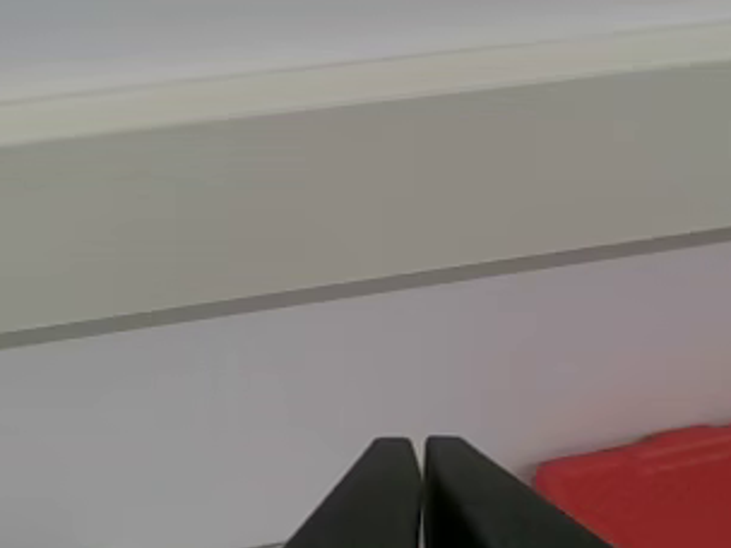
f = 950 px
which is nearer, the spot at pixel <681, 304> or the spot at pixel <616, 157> spot at pixel <616, 157>
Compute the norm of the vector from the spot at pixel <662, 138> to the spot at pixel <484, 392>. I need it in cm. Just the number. 20.2
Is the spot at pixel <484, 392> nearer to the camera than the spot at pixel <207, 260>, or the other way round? spot at pixel <207, 260>
